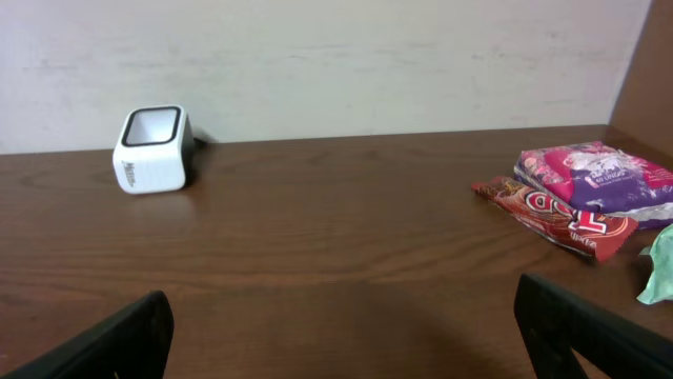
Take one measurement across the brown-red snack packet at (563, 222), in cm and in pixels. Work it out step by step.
Actual size ≈ 16.1 cm
Edges: (478, 194), (623, 242)
Apparent size = sqrt((623 - 478)^2 + (242 - 194)^2) = 153 px
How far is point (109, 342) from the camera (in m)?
0.072
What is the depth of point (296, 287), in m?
0.320
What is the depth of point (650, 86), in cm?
54.7
